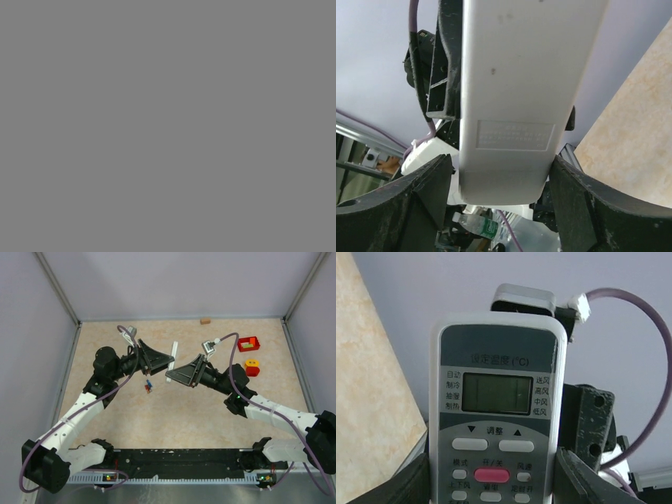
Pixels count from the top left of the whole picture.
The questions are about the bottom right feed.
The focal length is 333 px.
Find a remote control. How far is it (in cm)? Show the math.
Position in the image: (492, 453)
Opposite edges: (429, 454), (554, 457)
Size in pixels = √((554 - 429)² + (457 - 454)²) = 125 px
Real size ≈ 5.0 cm
Depth = focal length × real size / size in pixels = 333 × 5.0 / 125 = 13.3 cm
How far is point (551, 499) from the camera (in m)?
0.098
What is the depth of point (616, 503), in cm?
8.4
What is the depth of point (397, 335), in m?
0.800
